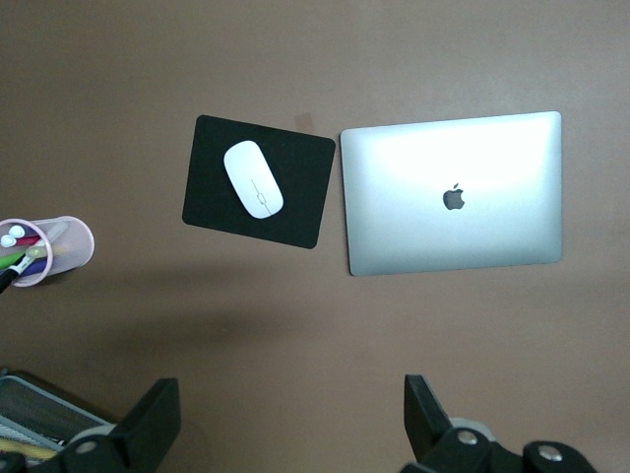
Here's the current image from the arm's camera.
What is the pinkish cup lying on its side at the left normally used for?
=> It is normally used for holding pens and markers.
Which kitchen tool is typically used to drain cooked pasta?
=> A colander
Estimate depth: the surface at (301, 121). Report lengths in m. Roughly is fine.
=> 0.54 m
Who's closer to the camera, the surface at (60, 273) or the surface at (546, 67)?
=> the surface at (546, 67)
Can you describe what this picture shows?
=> A closed silver laptop, a white mouse on a black pad and a tipped-over pink cup of pens lie on a brown surface, with black gripper parts at the bottom edge.
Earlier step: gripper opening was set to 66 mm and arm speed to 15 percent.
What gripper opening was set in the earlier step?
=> 66 mm
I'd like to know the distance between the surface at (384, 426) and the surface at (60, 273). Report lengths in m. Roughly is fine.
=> 0.56 m
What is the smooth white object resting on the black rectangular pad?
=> It is a computer mouse.
